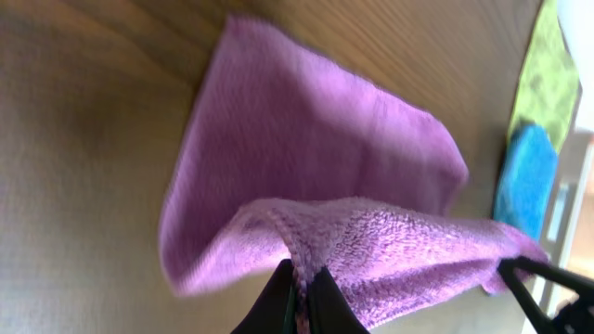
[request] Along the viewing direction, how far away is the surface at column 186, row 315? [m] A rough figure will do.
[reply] Around 0.17 meters
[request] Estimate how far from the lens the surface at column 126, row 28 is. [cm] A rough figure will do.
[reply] Around 13 centimeters
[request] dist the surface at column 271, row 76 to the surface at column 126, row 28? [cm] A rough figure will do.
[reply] Around 8 centimeters
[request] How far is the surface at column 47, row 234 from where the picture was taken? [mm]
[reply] Around 126 millimeters
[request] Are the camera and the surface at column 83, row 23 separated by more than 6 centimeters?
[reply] Yes
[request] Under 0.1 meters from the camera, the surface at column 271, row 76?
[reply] No
